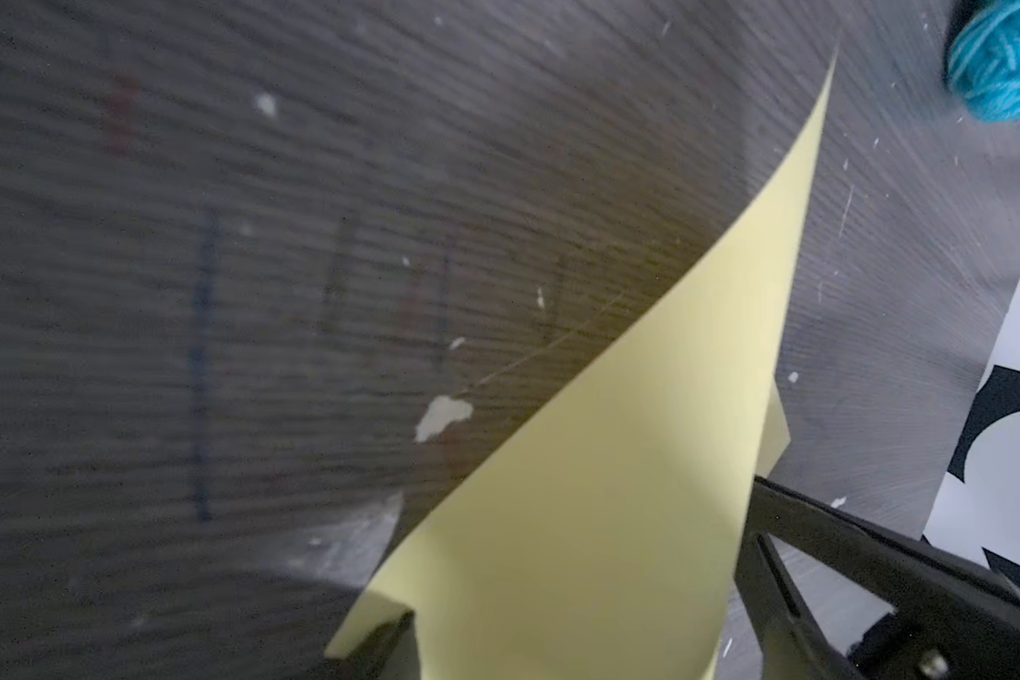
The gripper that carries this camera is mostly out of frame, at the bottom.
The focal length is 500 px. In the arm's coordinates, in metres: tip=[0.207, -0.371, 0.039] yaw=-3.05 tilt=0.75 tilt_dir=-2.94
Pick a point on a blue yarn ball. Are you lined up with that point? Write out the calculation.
Blue yarn ball: at (1016, 53)
Going straight down, the gripper lands at: (504, 574)
Gap right in the image ~ 0.204 m
Gap up in the image ~ 0.112 m
Image right, in the arm's axes = (cos(yaw), sin(yaw)) = (cos(-3.05), sin(-3.05)) = (-0.996, -0.091)
Image up, in the arm's axes = (-sin(yaw), cos(yaw)) = (0.091, -0.996)
Move = gap right * image right + gap up * image up = 0.204 * (-0.996, -0.091) + 0.112 * (0.091, -0.996) = (-0.193, -0.130) m
New position = tip + move = (0.207, -0.371) + (-0.193, -0.130) = (0.014, -0.501) m
Distance to move = sqrt((-0.193)**2 + (-0.130)**2) = 0.233 m
Lined up (within 0.02 m)? 0.233 >= 0.02, so no
